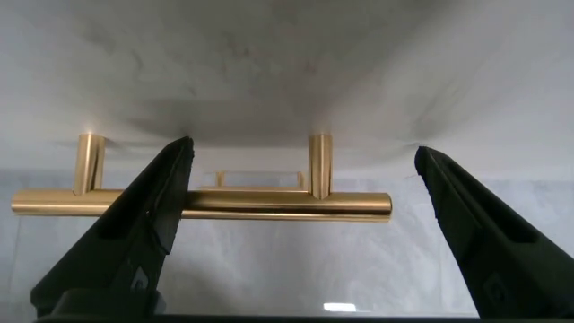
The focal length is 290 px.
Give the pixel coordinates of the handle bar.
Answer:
(202, 205)

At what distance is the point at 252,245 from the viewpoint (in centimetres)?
49.8

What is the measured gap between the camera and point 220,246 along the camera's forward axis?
0.500m

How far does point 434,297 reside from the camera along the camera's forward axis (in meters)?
0.478

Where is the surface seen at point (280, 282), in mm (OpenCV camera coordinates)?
(-8, 202, 490)

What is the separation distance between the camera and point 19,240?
517mm

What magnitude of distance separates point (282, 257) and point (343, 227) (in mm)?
115

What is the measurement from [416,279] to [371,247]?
0.089 metres

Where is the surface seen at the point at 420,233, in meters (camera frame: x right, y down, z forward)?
(0.227, 0.123, 0.492)

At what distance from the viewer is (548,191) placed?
19.66 inches

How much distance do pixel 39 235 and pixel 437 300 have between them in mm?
689

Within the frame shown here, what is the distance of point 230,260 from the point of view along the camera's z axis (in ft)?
1.630

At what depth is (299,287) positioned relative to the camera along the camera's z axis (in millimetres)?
487

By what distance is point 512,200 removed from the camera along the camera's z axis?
50.0 centimetres

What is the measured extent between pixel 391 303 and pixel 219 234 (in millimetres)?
307
